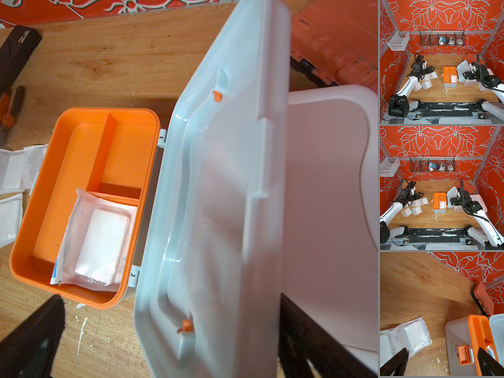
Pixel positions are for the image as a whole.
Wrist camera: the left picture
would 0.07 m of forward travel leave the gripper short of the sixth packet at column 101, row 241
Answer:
yes
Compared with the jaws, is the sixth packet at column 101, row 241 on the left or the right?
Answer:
left
